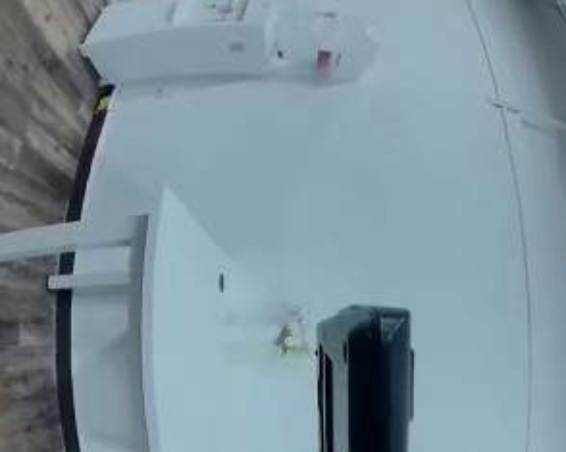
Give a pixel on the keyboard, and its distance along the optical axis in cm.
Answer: I don't see a keyboard.
